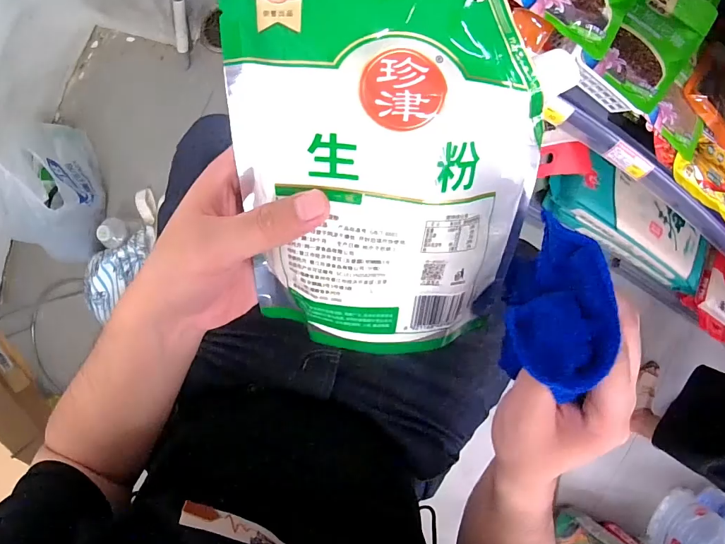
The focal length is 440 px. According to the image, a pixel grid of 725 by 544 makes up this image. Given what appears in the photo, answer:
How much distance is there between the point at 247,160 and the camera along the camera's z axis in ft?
0.626

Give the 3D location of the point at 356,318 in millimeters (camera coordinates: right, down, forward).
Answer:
(-3, 25, 232)

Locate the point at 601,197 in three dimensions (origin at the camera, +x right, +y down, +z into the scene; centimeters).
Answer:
(47.4, -14.9, 75.8)

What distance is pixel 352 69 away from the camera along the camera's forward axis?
155 millimetres

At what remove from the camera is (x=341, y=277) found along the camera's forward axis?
21.6 centimetres

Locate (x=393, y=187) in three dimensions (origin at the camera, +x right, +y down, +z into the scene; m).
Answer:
(0.014, -0.037, 0.187)

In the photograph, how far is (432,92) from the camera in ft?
0.529

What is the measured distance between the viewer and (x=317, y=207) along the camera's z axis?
0.623 ft

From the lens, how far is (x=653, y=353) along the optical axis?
1.144m

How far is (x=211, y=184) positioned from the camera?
0.200 metres

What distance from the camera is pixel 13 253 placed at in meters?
0.886

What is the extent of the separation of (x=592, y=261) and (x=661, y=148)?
0.465m

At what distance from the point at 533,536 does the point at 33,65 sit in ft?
3.862

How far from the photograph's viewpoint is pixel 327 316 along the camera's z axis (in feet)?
0.764

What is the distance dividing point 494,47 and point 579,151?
62.7 cm

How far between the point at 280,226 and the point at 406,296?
0.077 m
